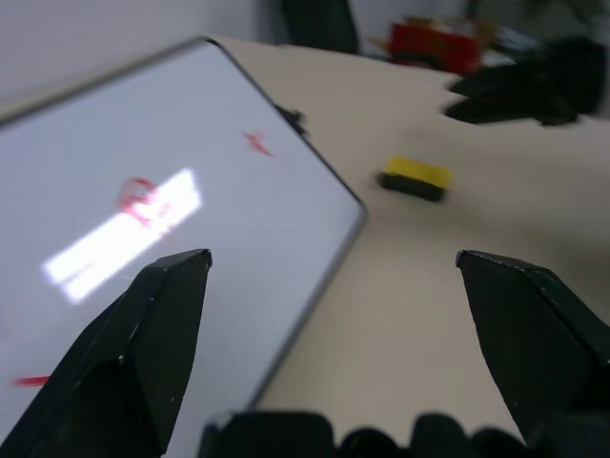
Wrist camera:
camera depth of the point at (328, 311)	28.8 centimetres
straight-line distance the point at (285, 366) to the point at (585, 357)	21.2 centimetres
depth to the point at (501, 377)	8.2 centimetres
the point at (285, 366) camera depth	25.1 centimetres
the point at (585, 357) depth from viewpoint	6.0 centimetres
